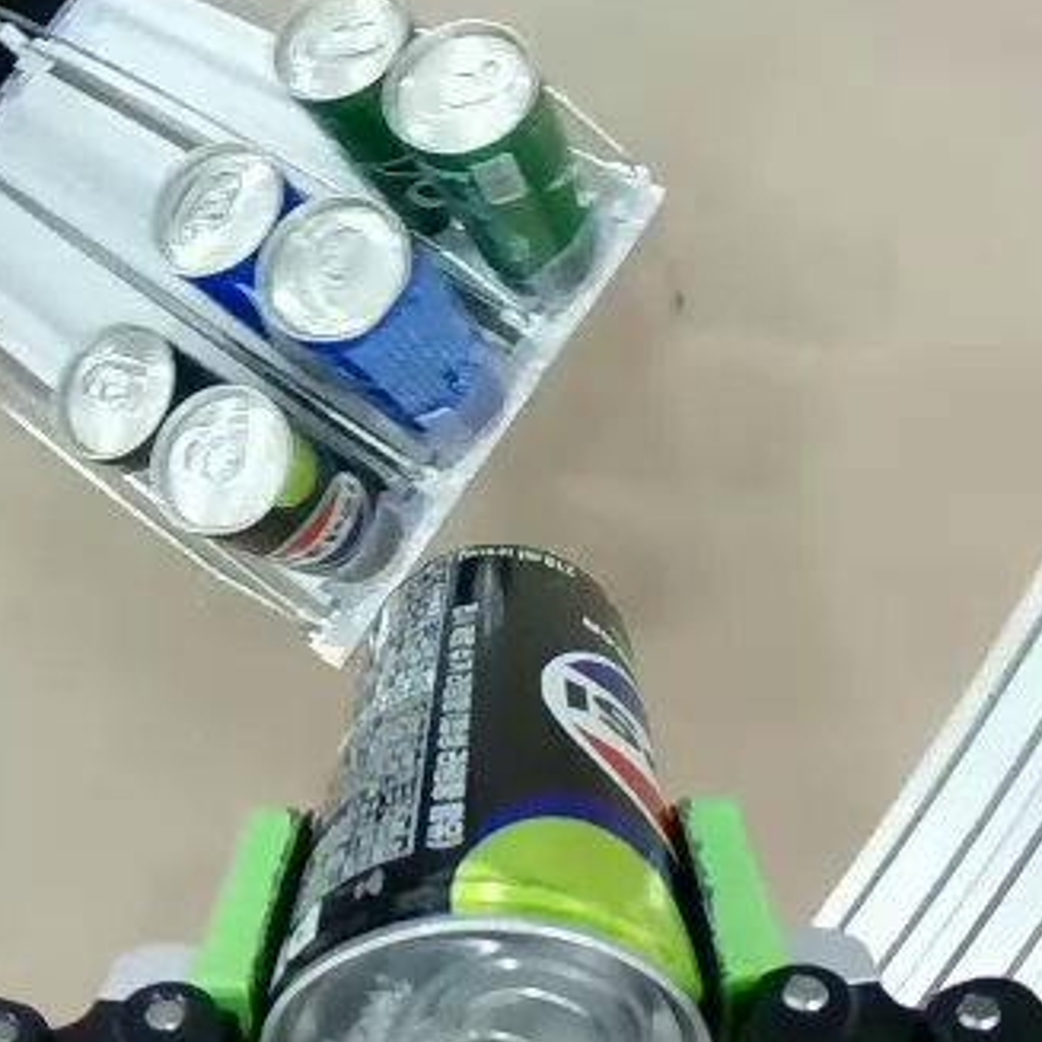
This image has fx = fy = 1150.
the blue can at (352, 294) est. width = 0.048 meters
camera-to-black can at (485, 957) distance = 0.104 meters
